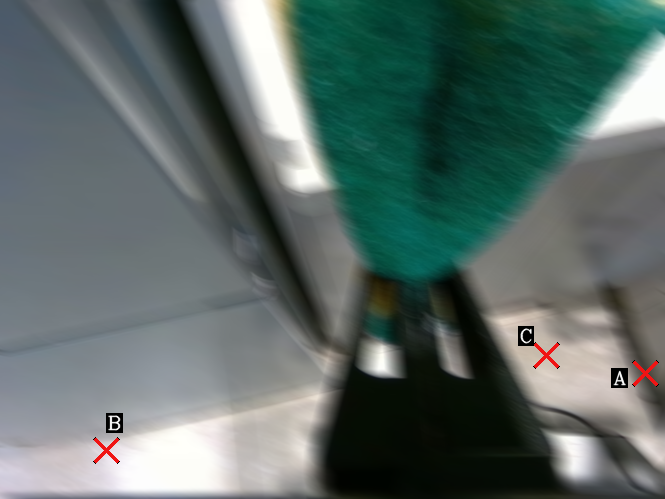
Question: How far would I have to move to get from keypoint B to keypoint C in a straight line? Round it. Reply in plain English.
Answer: My estimate is 102 cm.

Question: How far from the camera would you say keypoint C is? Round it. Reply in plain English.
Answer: About 97 cm.

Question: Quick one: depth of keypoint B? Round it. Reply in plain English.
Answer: It's about 106 cm away.

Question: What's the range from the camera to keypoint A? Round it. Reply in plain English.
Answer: Close to 94 cm.

